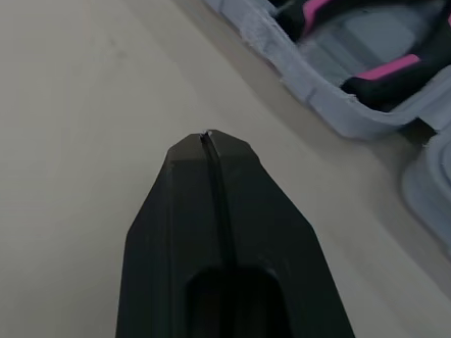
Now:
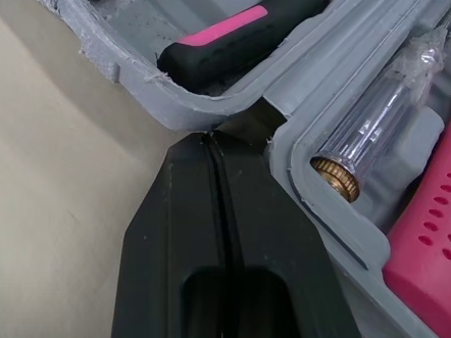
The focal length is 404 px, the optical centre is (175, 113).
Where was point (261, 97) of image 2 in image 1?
[417, 116]
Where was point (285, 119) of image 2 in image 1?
[435, 133]
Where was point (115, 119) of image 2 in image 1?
[305, 127]
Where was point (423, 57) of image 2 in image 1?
out of view
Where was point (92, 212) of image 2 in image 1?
[293, 185]
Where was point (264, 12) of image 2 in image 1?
[417, 59]
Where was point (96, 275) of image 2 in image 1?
hidden
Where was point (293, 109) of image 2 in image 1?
[443, 126]
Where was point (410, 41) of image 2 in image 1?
out of view
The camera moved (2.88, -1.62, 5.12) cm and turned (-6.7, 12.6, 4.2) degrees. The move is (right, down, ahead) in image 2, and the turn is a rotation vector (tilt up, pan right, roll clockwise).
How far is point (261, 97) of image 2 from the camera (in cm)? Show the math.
In image 1: (417, 116)
Lens distortion: small
Corrected for the turn = (417, 116) rotated by (6.7, -12.6, -4.2) degrees = (308, 57)
Shift in x = 308 - 261 = 47 px
Pixels from centre = 308 - 175 = 133 px
Depth = (focal length × move right - pixels from centre × move ahead) / shift = (404 × 2.88 - 133 × 5.12) / 47 = (1163.52 - 680.96) / 47 = 482.56 / 47 = 10.3 cm
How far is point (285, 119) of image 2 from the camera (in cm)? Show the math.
In image 1: (435, 133)
Lens distortion: small
Corrected for the turn = (435, 133) rotated by (6.7, -12.6, -4.2) degrees = (323, 72)
Shift in y = 72 - 119 = -47 px
Pixels from centre = 72 - 113 = -41 px
Depth = (focal length × move down - pixels from centre × move ahead) / shift = (404 × (-1.62) - (-41) × 5.12) / (-47) = (-654.48 - (-209.92)) / (-47) = -444.56 / (-47) = 9.5 cm
